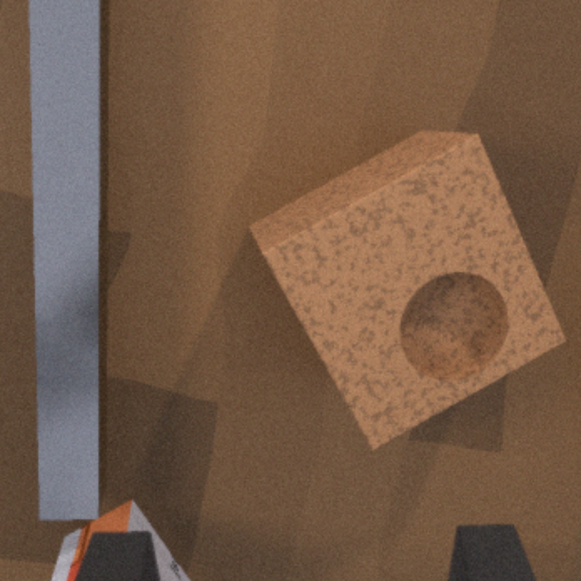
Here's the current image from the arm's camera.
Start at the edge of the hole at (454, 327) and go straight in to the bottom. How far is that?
approx. 9 millimeters

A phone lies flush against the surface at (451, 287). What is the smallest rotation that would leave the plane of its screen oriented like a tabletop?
approx. 0 degrees

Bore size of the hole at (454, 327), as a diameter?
approx. 31 millimeters

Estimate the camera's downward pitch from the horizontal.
approx. 74 degrees

